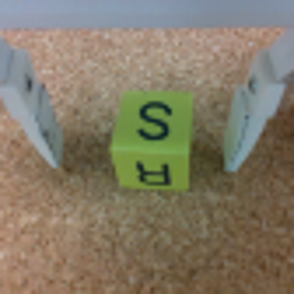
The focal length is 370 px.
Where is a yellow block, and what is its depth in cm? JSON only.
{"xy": [155, 141], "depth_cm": 15.6}
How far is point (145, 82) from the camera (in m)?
0.223
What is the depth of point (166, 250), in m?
0.164
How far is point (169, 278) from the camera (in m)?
0.158
